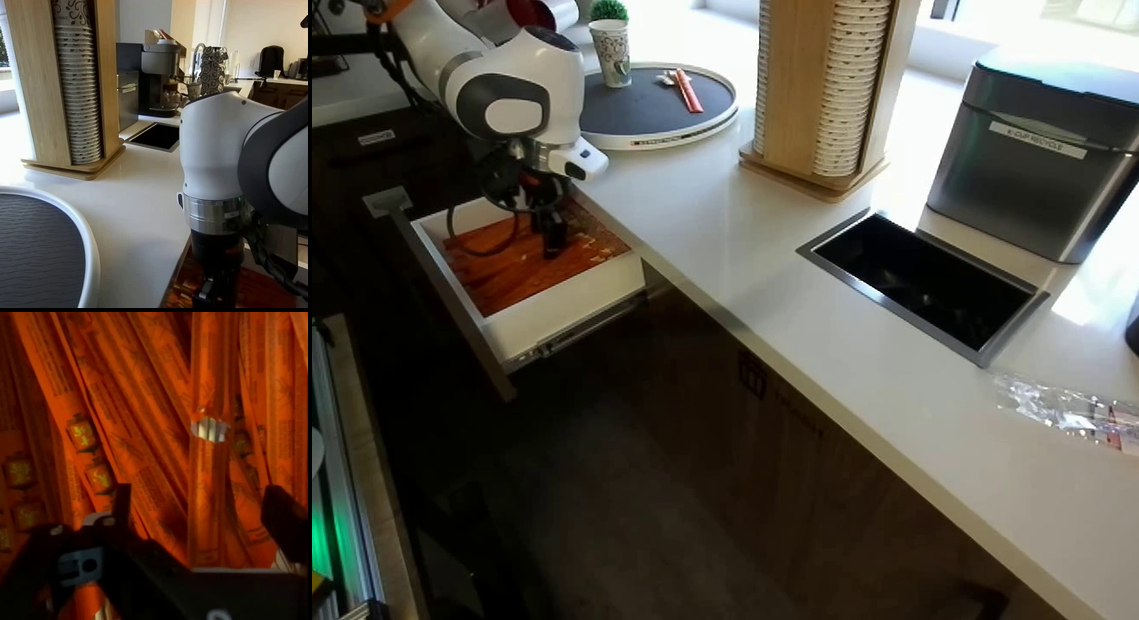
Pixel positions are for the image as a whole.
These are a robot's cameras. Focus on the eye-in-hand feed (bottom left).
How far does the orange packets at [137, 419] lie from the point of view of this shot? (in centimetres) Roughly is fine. 18 centimetres
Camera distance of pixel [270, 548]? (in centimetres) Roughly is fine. 21 centimetres
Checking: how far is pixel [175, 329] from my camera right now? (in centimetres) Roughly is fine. 19 centimetres
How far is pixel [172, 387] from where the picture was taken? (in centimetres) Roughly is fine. 18 centimetres
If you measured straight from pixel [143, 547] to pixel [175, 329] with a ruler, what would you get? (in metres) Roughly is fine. 0.14 metres
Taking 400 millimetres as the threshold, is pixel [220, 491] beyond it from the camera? nope
